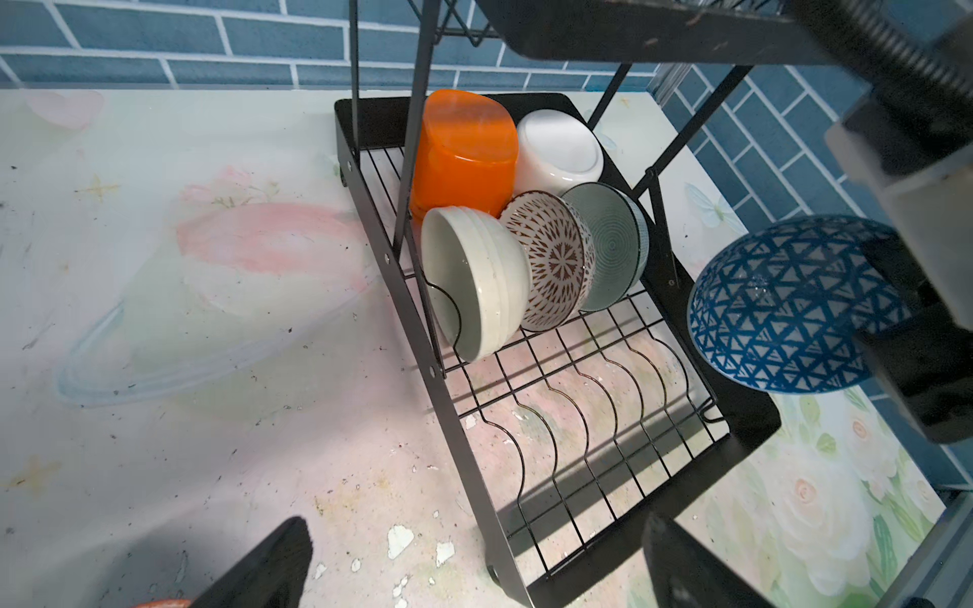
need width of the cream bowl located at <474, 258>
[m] 0.077
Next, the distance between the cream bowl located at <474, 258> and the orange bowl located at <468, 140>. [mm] 121
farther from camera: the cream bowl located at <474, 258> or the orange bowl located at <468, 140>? orange bowl
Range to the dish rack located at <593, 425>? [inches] 12.8
